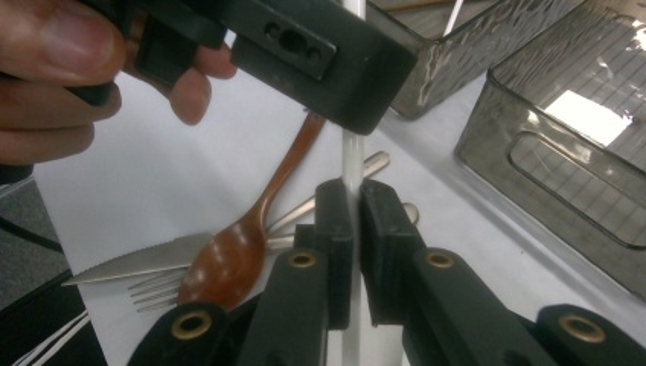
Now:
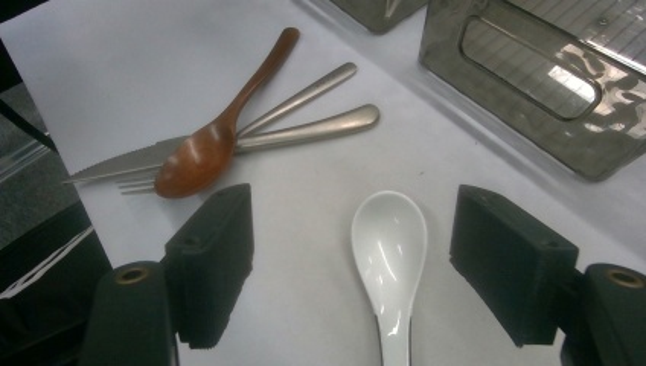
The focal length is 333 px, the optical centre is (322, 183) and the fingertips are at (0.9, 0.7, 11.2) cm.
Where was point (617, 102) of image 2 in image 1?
out of view
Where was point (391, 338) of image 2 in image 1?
out of view
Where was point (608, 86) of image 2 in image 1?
out of view
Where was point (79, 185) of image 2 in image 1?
[83, 286]
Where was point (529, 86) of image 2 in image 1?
[583, 201]
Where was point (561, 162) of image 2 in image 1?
[615, 280]
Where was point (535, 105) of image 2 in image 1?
[592, 225]
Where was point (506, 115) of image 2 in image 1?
[553, 223]
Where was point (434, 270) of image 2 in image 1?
out of view
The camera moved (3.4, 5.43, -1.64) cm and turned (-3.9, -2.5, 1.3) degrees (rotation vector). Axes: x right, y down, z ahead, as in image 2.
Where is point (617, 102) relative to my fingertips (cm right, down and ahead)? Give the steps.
Match in image 1: out of view, so can't triangulate
Depth by eye: about 15.9 cm
Right of the camera: about 14.3 cm
Down from the camera: about -3.9 cm
From the fingertips = (right, down, depth) - fingertips = (14.3, -3.9, 15.9) - (0.9, 0.7, 11.2) = (13.4, -4.6, 4.7) cm
Between the fingers? no
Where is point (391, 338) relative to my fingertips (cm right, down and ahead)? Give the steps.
Match in image 1: out of view, so can't triangulate
Depth by eye: about 17.6 cm
Right of the camera = (x - centre x) * depth / focal length = (391 - 322) * 17.6 / 333 = 3.6 cm
Down from the camera = (y - centre y) * depth / focal length = (338 - 183) * 17.6 / 333 = 8.2 cm
From the fingertips = (right, down, depth) - fingertips = (3.6, 8.2, 17.6) - (0.9, 0.7, 11.2) = (2.7, 7.5, 6.4) cm
Between the fingers? no
